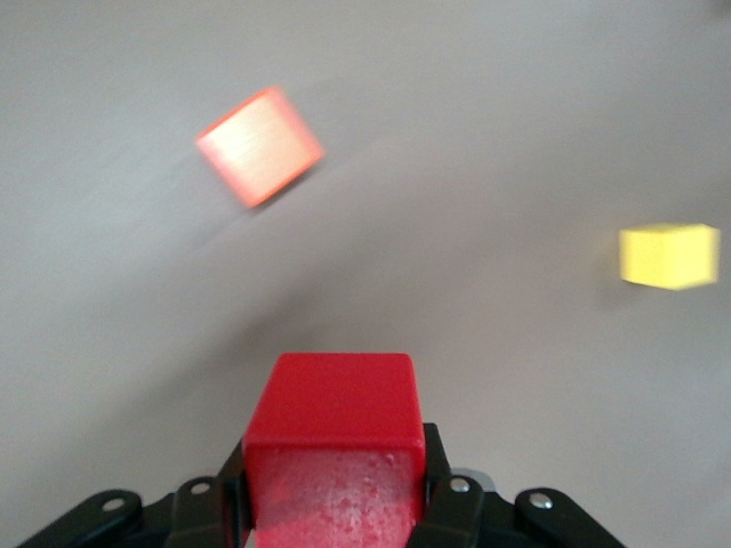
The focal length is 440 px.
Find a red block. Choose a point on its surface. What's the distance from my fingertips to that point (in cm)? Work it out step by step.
Where the fingertips would meet: at (341, 446), depth: about 16.4 cm
Red block: at (336, 461), depth: about 12.0 cm
Ahead = object depth - fingertip depth = 12.0 - 16.4 = -4.4 cm
Right of the fingertips: about 0.1 cm
Down from the fingertips: about -1.3 cm
Distance = sqrt(ahead^2 + right^2 + down^2) = sqrt((-4.4)^2 + 0.1^2 + (-1.3)^2) = 4.6 cm
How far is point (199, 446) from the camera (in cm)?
31.9
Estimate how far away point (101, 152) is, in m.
0.275
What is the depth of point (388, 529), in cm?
12.5
